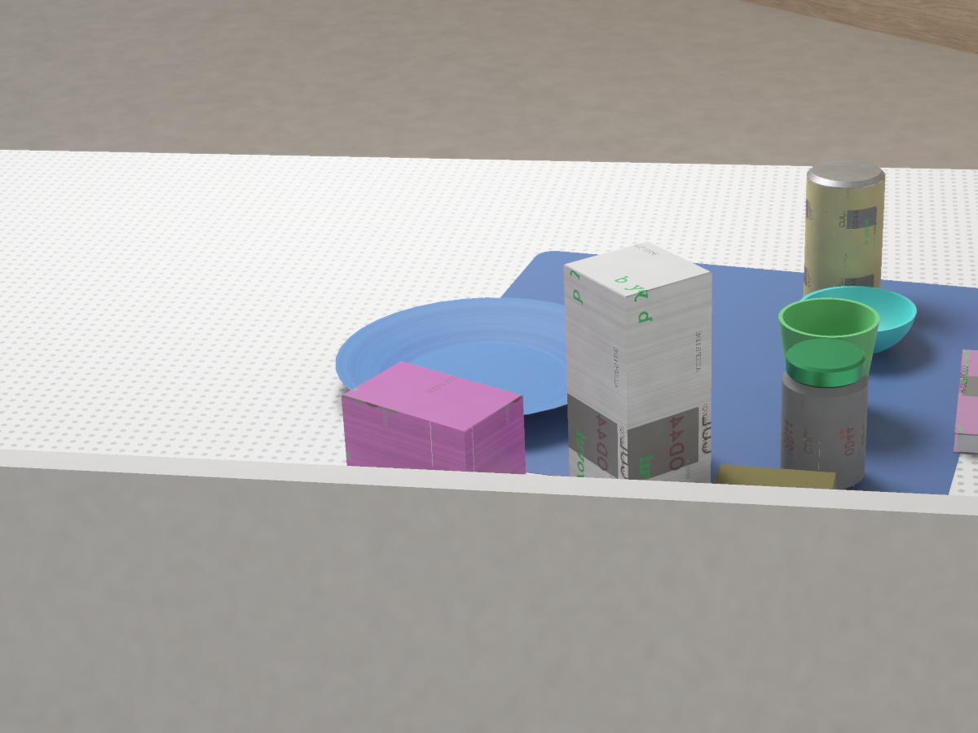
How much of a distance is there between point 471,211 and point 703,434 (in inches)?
26.21

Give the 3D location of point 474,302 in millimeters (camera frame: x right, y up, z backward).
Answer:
(-12, 55, -1737)

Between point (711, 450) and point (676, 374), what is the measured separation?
0.559 feet

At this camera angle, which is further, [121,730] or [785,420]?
[785,420]

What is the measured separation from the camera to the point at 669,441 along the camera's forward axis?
1.382m

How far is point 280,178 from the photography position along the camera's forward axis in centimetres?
212.2

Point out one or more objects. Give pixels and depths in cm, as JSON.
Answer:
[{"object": "can", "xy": [843, 225], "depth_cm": 169.8}]

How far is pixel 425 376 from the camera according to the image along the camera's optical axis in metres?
1.491

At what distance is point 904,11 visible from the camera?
5.264 metres

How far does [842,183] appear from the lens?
1686 mm

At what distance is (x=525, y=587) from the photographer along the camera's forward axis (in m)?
1.073

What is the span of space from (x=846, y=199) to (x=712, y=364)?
0.182 m

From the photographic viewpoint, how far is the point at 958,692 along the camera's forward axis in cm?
105.3

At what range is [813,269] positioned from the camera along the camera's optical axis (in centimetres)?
173.1

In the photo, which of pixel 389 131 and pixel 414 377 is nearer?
pixel 414 377

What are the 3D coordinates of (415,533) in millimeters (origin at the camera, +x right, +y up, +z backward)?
(-39, -88, -1071)

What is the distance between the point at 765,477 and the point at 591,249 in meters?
0.559
